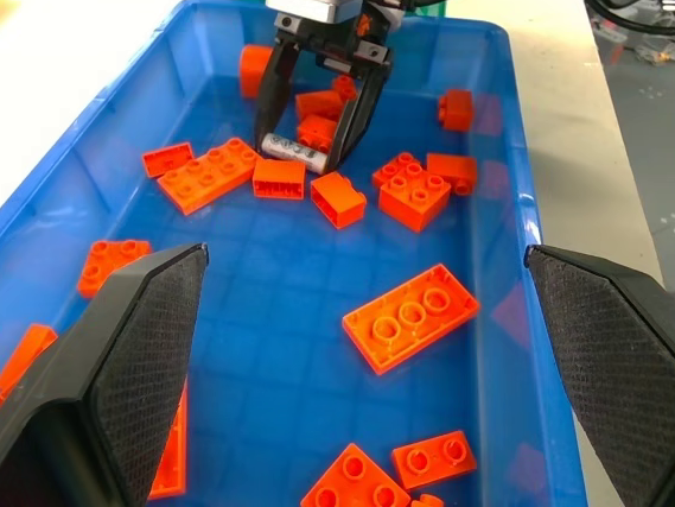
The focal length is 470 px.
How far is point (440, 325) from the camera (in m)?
0.217
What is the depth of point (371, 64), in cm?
27.1
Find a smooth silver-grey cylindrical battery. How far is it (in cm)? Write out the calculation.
Position in the image: (275, 145)
Edges: (262, 140), (324, 165)
Apparent span = sqrt((324 - 262)**2 + (165 - 140)**2) = 67 px
Actual span ~ 4.4 cm
Depth = focal length * actual span / apparent span = 470 * 4.4 / 67 = 30.9 cm
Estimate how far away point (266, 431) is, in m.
0.198
